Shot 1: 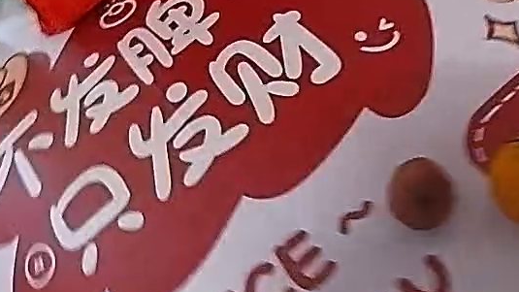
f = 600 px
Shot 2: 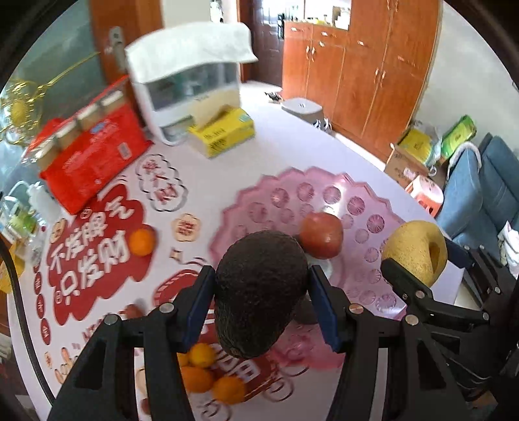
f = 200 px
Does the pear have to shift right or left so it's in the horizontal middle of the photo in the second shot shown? Left.
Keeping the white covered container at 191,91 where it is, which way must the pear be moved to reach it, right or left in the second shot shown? Left.
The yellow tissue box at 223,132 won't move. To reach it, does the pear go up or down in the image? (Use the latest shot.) Up.
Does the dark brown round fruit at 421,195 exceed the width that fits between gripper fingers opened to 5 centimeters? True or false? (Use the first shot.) False.
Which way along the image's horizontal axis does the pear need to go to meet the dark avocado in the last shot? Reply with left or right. Left.
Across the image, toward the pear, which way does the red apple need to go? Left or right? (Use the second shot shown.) Right.
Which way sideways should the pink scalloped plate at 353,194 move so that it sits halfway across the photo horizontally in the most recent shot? Left.
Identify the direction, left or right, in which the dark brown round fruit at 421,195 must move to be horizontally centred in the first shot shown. Left.
